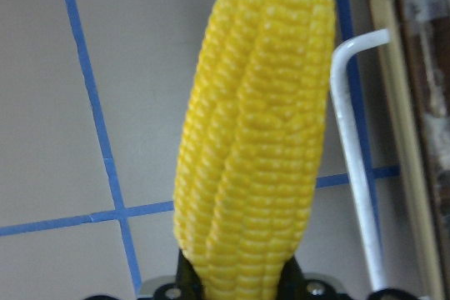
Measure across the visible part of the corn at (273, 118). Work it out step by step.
Real size ≈ 4.3 cm
Edge pixels: (189, 102), (323, 128)
Apparent size = sqrt((323 - 189)^2 + (128 - 102)^2) = 136 px
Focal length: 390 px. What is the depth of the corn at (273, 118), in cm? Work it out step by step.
Distance = focal length * real size / apparent size = 390 * 4.3 / 136 = 12.3 cm
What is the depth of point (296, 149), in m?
0.117
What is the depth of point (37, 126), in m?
0.386
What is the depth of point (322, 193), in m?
0.370
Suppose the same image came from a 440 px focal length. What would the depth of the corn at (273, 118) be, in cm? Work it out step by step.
Distance = focal length * real size / apparent size = 440 * 4.3 / 136 = 13.9 cm
